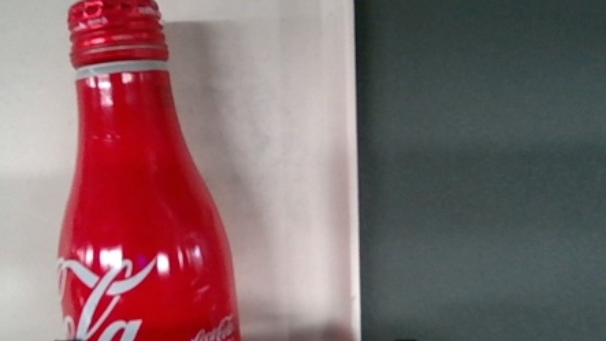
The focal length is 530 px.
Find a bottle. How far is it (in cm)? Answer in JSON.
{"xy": [145, 263], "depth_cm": 13.6}
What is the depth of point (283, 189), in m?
0.189
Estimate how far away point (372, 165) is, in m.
0.189
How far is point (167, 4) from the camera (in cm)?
18.4
